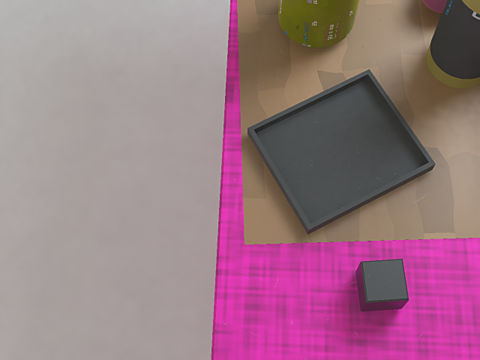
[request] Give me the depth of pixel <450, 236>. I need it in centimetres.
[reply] About 56.1 centimetres.
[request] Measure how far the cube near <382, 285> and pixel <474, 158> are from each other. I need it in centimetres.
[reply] About 14.3 centimetres.
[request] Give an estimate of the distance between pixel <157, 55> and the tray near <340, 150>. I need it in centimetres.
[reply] About 91.7 centimetres.
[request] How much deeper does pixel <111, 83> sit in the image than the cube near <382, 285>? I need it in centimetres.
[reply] About 90.4 centimetres.
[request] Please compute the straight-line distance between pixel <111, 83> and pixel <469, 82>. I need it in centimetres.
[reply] About 93.5 centimetres.
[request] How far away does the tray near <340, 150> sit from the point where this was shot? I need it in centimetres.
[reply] About 58.6 centimetres.
